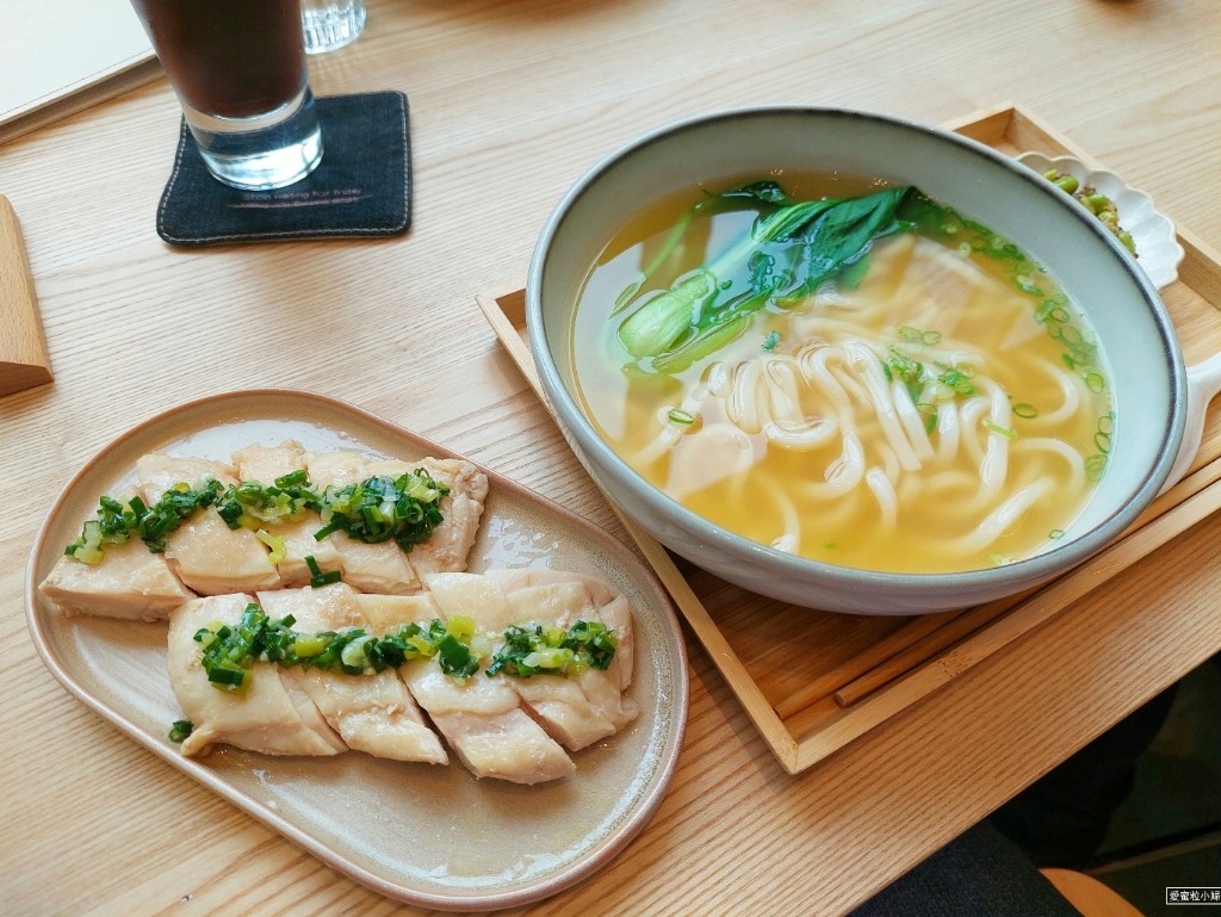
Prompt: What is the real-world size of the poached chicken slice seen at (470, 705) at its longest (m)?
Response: roughly 0.067 m

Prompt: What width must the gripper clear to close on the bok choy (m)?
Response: roughly 0.044 m

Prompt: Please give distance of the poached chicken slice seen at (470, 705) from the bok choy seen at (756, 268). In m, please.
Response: roughly 0.188 m

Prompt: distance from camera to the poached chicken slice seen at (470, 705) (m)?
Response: roughly 0.305 m

